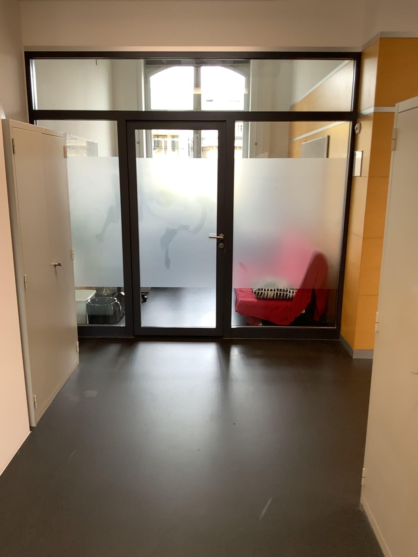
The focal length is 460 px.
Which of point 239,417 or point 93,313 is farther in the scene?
point 93,313

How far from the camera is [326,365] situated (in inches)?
155

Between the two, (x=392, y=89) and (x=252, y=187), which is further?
(x=252, y=187)

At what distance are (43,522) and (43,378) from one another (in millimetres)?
1090

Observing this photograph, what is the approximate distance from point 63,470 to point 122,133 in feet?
9.50

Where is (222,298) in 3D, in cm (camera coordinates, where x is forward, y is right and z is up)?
(451, 14, -25)

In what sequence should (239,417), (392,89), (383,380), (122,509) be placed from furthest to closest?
(392,89), (239,417), (122,509), (383,380)

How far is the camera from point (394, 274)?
197 centimetres

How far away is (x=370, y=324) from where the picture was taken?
395 centimetres

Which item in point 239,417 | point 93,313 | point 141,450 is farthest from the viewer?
point 93,313

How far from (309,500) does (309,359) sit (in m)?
1.84

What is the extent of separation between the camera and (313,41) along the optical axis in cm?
405

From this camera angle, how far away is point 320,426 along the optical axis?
297cm

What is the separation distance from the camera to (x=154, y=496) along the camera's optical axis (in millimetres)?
2332

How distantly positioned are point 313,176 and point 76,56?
7.74 ft

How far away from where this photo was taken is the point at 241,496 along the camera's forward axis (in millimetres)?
2334

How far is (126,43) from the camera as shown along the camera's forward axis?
4.01m

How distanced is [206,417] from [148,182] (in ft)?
7.41

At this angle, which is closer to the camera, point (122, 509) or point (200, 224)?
point (122, 509)

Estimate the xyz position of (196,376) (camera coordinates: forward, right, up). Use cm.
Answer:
(373, -10, -84)

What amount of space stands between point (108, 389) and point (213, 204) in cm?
193

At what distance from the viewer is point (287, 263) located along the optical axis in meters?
4.46

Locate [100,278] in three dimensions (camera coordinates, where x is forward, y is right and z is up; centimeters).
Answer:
(452, -106, -6)
